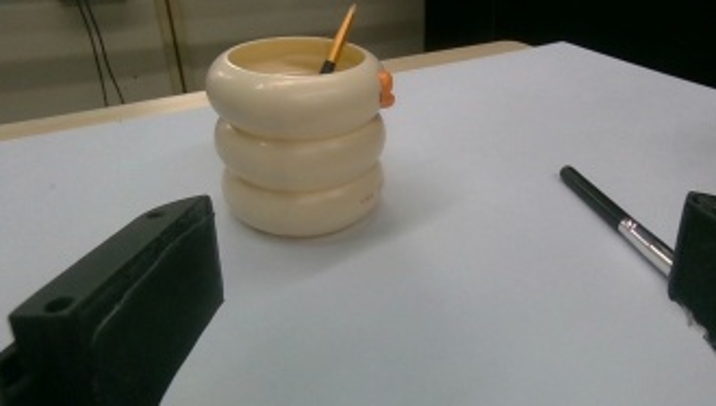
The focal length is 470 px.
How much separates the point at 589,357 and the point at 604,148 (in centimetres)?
23.7

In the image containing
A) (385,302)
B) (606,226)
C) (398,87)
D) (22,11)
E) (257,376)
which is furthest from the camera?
(22,11)

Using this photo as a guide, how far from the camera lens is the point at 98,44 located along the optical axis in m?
1.311

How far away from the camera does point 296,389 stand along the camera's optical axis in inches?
8.11

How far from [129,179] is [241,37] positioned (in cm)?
133.2

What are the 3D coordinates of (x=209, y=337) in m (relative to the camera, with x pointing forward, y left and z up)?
(0.230, 0.069, -0.063)

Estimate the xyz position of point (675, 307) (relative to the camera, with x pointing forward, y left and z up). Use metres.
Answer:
(0.239, -0.170, -0.056)

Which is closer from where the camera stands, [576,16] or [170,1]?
[576,16]

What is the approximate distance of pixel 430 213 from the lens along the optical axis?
1.019 feet

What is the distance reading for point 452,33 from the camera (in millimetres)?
1501

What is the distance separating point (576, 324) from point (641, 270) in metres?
0.068

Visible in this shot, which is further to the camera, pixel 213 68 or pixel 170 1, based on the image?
pixel 170 1

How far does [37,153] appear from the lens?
0.376 m

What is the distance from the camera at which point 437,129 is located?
0.420 m

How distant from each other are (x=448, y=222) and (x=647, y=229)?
0.133 m

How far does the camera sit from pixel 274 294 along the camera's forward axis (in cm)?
25.3

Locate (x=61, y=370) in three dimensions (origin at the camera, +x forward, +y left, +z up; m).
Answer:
(0.061, 0.036, -0.020)

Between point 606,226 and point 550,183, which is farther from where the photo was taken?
point 550,183

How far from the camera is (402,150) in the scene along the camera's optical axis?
38.3cm

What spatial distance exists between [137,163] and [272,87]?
178 mm

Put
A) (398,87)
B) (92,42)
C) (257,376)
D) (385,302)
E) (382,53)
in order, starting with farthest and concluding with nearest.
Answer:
(382,53), (92,42), (398,87), (385,302), (257,376)

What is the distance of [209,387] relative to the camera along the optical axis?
208 mm

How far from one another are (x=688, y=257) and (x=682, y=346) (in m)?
0.183
